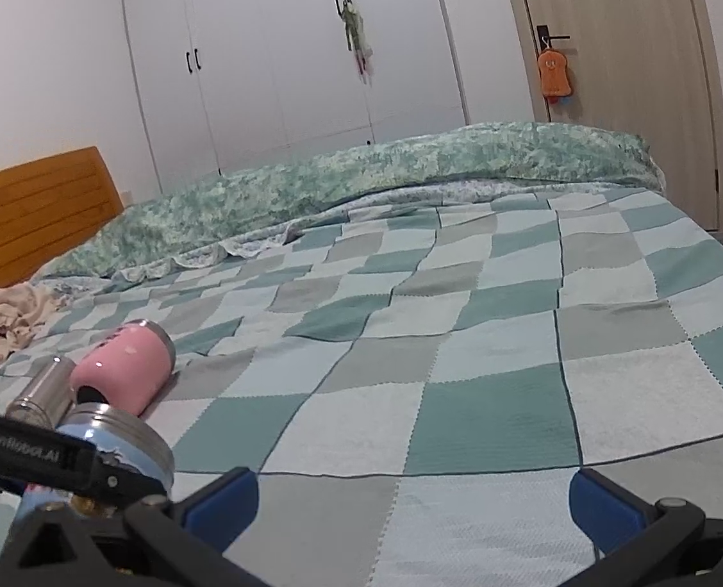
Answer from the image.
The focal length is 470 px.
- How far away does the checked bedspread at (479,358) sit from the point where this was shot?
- 37.3 cm
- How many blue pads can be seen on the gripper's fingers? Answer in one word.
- Two
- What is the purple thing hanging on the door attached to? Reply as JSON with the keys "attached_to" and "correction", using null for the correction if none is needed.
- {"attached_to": "door handle", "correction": "The hanging thing is orange, not purple."}
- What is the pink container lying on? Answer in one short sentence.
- The pink container is lying on the checked bedspread.
